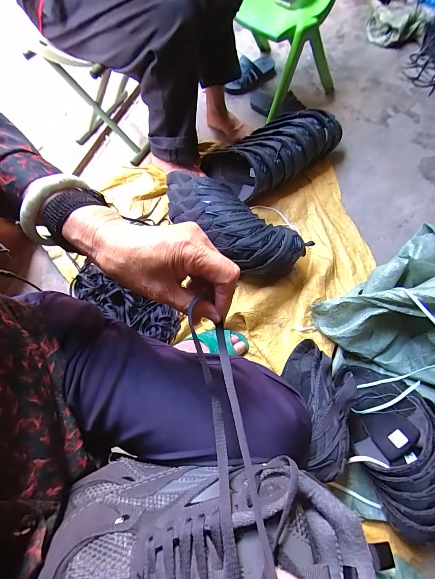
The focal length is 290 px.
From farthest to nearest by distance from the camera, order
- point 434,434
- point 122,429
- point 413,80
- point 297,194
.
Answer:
point 413,80 > point 297,194 > point 434,434 > point 122,429

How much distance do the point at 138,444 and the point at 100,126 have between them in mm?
990

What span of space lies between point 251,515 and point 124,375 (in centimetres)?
17.8

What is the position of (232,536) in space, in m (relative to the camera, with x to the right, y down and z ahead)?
(0.010, 0.166, 0.192)

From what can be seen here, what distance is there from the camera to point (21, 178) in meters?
0.252

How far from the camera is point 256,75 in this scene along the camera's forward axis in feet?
3.474

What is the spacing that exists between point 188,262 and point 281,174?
2.383 feet

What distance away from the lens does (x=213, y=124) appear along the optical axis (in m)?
1.011

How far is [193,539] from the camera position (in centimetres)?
19.9

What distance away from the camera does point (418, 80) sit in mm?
1152

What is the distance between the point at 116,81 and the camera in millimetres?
1089

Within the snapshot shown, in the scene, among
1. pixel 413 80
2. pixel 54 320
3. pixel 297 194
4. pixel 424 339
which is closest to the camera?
pixel 54 320

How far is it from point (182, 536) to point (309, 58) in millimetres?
1495

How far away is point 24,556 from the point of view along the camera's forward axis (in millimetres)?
205

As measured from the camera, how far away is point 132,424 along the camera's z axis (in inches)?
11.42

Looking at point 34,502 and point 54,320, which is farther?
point 54,320

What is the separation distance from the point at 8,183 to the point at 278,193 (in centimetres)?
77.4

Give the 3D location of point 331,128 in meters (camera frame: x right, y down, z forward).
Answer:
(0.355, -0.500, 0.889)

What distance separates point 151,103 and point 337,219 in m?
0.623

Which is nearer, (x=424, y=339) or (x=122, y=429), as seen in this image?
(x=122, y=429)

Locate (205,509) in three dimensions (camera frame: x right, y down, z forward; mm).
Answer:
(-9, 164, 213)

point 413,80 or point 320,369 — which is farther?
point 413,80

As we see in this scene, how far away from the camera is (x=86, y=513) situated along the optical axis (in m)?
0.230
